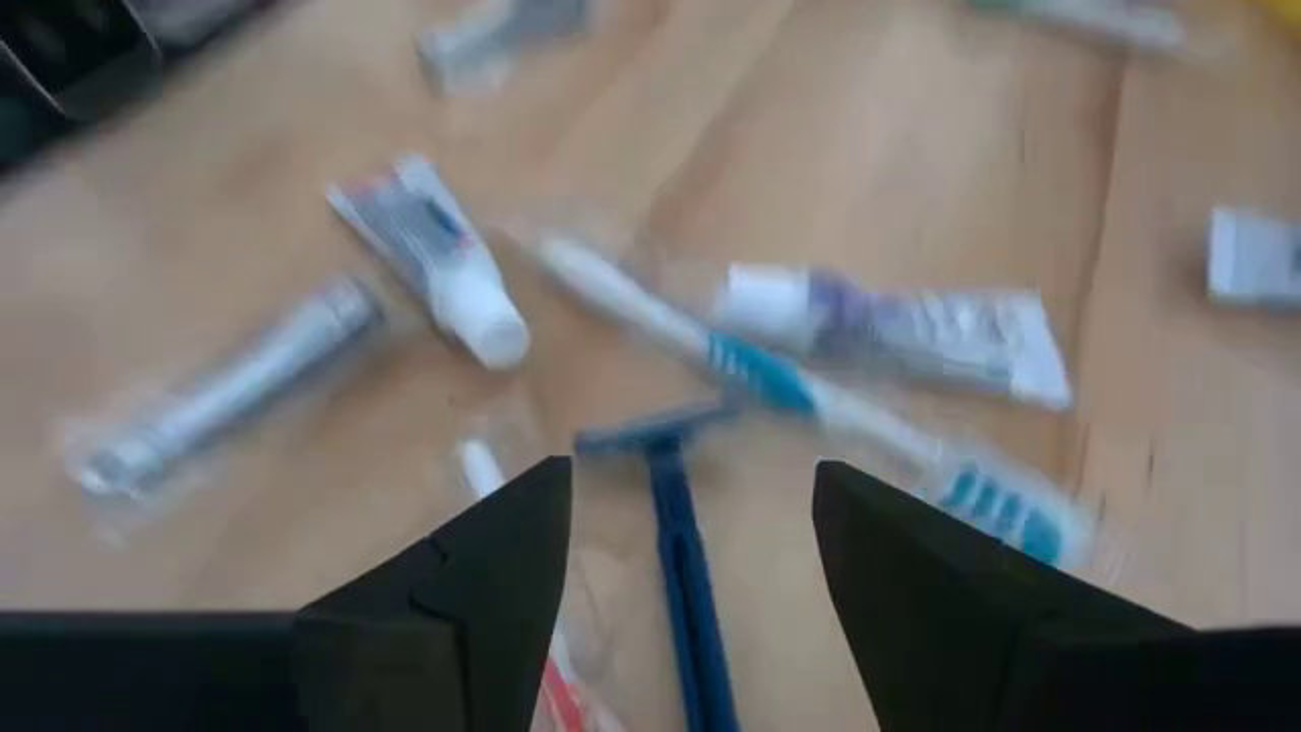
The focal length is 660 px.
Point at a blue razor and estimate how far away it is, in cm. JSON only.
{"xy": [677, 523], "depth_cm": 15.7}
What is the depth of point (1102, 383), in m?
0.185
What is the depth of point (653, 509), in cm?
16.1
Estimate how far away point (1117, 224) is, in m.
0.219
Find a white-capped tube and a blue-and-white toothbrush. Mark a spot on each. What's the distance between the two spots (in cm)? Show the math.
White-capped tube: pixel (440, 257), depth: about 17.7 cm
Blue-and-white toothbrush: pixel (816, 397), depth: about 17.2 cm
Gap across the image: about 10.6 cm
Depth gap = 17.7 - 17.2 = 0.5 cm
Distance = sqrt(gap across the image^2 + depth gap^2) = sqrt(10.6^2 + 0.5^2) = 10.6 cm
